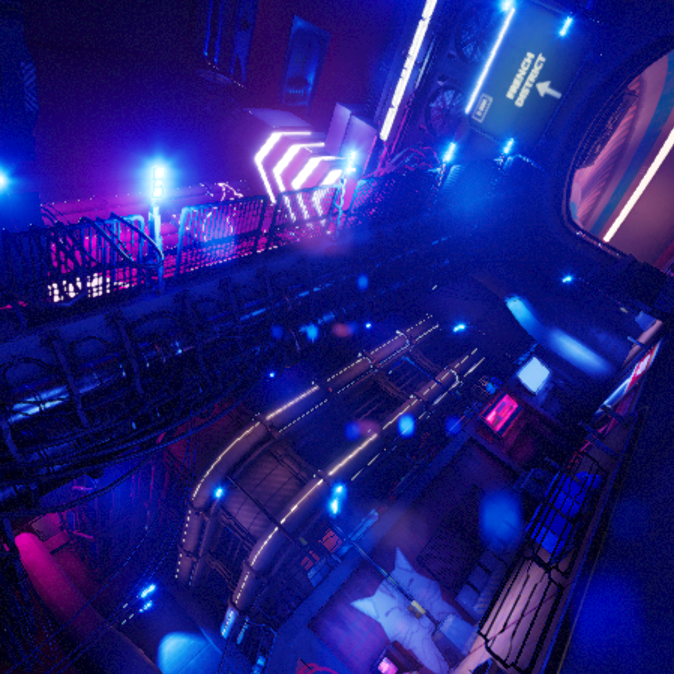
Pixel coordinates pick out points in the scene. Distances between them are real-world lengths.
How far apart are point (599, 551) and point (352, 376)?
21.4 metres

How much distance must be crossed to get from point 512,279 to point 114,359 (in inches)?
1093

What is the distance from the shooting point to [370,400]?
105 feet

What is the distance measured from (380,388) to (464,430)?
1069 centimetres

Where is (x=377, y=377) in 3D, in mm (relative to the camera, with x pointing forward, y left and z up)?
(33231, -2864, -2941)

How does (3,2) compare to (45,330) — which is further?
(3,2)

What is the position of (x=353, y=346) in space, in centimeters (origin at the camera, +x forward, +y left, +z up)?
(3599, -129, -81)

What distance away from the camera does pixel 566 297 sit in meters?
34.6

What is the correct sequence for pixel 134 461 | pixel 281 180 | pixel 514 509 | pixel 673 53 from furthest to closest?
pixel 281 180, pixel 673 53, pixel 134 461, pixel 514 509

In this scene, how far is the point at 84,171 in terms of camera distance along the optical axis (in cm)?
7032

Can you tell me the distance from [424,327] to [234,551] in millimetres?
21774

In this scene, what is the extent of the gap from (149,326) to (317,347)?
641 cm

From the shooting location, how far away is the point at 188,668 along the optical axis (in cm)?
2804

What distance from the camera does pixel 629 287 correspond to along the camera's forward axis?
93.1 ft

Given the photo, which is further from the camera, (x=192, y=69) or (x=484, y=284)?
(x=192, y=69)

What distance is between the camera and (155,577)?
31.3 metres

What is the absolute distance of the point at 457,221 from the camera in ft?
90.5

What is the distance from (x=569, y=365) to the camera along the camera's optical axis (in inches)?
1227

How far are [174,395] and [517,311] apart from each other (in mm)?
25291

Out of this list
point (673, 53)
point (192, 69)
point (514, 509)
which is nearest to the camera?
point (514, 509)

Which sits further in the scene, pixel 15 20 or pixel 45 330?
pixel 15 20

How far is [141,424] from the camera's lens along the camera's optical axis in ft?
41.6

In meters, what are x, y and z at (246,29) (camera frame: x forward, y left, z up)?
(56.59, 9.89, 33.91)
